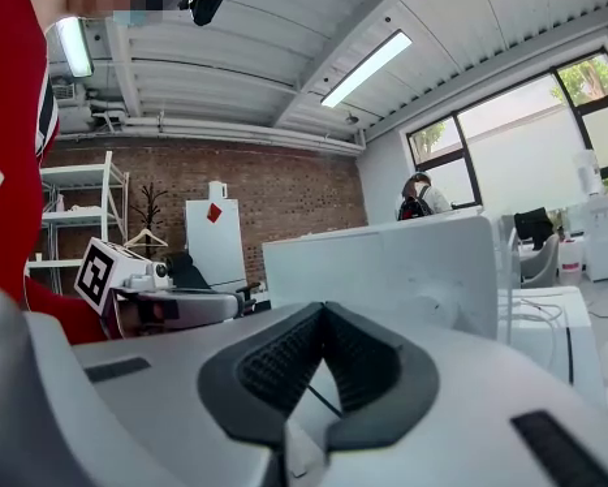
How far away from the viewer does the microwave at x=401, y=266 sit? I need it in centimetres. Approximately 17 cm.
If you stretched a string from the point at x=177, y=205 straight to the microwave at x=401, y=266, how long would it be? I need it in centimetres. Approximately 271 cm.
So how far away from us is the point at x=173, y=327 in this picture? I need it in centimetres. Approximately 17 cm.
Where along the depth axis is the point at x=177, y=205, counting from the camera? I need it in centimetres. Approximately 224 cm.
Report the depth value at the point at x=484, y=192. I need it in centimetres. Approximately 205 cm.
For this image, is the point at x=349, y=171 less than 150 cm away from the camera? No.
